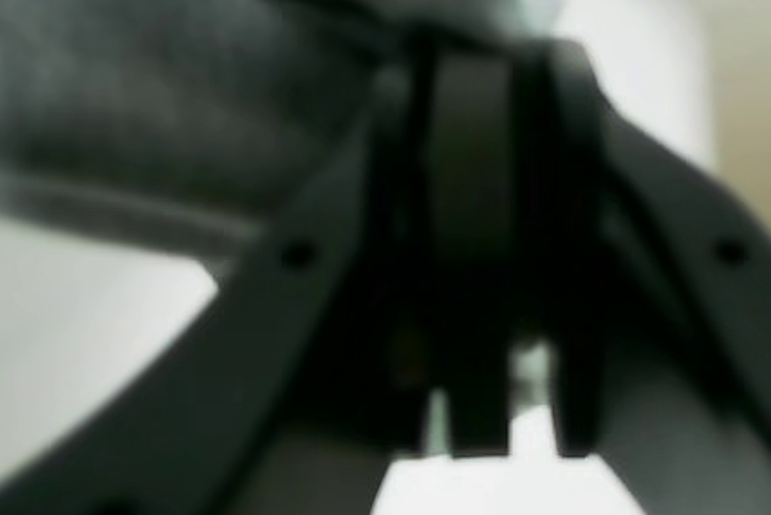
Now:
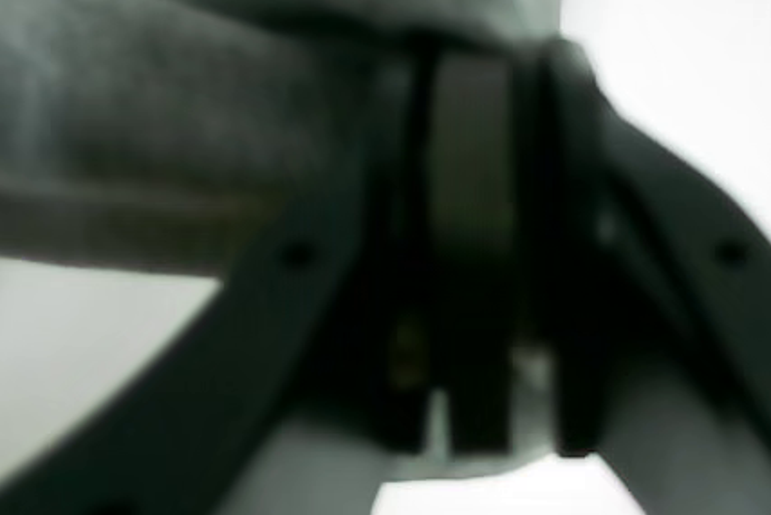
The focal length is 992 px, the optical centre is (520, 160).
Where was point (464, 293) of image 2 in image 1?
on the gripper
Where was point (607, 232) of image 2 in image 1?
on the gripper
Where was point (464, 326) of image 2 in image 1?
on the gripper
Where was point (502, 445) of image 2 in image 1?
on the gripper
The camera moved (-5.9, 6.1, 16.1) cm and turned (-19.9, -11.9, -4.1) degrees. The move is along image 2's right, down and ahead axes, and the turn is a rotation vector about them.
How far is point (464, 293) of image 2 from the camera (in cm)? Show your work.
In image 1: it moves with the camera, so can't triangulate
Estimated depth: about 9.2 cm
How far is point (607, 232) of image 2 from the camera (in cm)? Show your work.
In image 1: it moves with the camera, so can't triangulate
Estimated depth: about 9.3 cm
